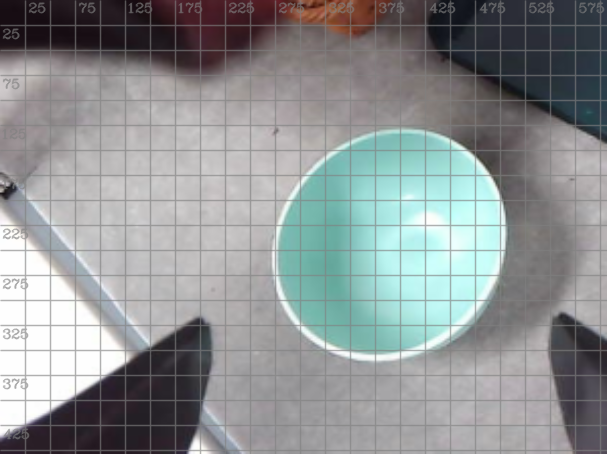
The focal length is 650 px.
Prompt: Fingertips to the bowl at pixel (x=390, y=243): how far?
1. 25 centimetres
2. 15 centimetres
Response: 1

